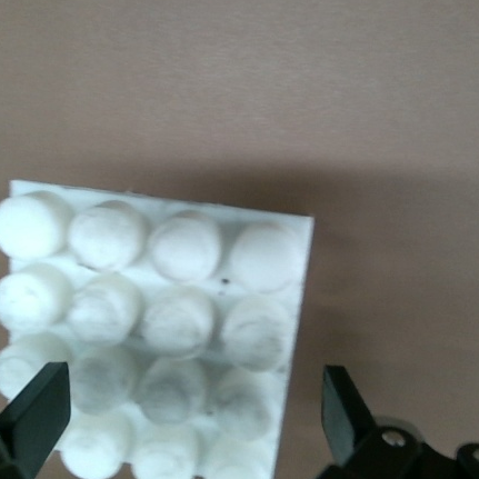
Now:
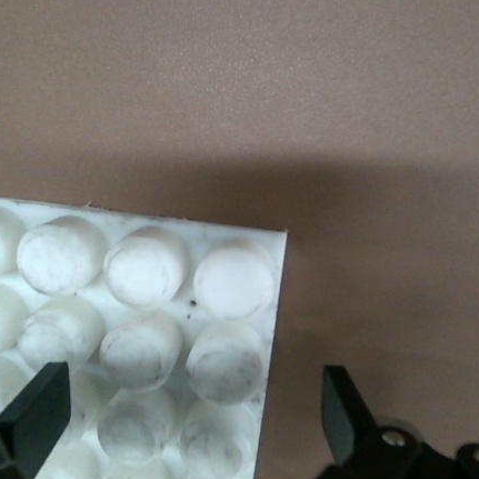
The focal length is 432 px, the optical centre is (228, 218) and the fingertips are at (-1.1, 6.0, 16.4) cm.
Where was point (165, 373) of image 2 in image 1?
[201, 343]
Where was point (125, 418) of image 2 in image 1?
[164, 384]
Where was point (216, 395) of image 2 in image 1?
[249, 362]
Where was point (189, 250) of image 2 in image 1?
[226, 231]
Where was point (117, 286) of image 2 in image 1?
[161, 262]
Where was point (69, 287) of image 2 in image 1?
[117, 264]
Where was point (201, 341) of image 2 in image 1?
[236, 313]
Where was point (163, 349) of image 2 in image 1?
[200, 321]
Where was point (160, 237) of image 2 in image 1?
[201, 219]
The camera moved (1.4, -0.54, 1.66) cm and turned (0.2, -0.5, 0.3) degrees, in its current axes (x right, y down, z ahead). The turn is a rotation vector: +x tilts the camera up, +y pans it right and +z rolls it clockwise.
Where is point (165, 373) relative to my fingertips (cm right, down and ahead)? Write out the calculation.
In image 1: (201, 343)
Lens distortion: small
With the camera's turn undone = (201, 343) rotated by (-0.2, 0.5, -0.3) degrees = (205, 345)
Parallax in x = 205 - 165 = 40 px
Pixels from centre = 205 - 228 = -23 px
Depth = (focal length · move right - pixels from centre · move ahead) / parallax = (432 · 1.4 - (-23) · 1.66) / 40 = (604.8 - (-38.18)) / 40 = 642.98 / 40 = 16.1 cm
Right of the camera = (x - centre x) · depth / focal length = (165 - 228) · 16.1 / 432 = -2.3 cm
Down from the camera = (y - centre y) · depth / focal length = (373 - 218) · 16.1 / 432 = 5.8 cm
Offset = (right, down, depth) - fingertips = (-2.3, 5.8, 16.1) - (-1.1, 6.0, 16.4) = (-1.2, -0.2, -0.3) cm
Between the fingers? yes
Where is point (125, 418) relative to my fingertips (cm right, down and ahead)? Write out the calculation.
In image 1: (164, 384)
Lens distortion: small
With the camera's turn undone = (164, 384) rotated by (-0.2, 0.5, -0.3) degrees = (169, 386)
Parallax in x = 169 - 125 = 44 px
Pixels from centre = 169 - 228 = -59 px
Depth = (focal length · move right - pixels from centre · move ahead) / parallax = (432 · 1.4 - (-59) · 1.66) / 44 = (604.8 - (-97.94)) / 44 = 702.74 / 44 = 16.0 cm
Right of the camera = (x - centre x) · depth / focal length = (125 - 228) · 16.0 / 432 = -3.8 cm
Down from the camera = (y - centre y) · depth / focal length = (418 - 218) · 16.0 / 432 = 7.4 cm
Offset = (right, down, depth) - fingertips = (-3.8, 7.4, 16.0) - (-1.1, 6.0, 16.4) = (-2.7, 1.4, -0.4) cm
Between the fingers? maybe
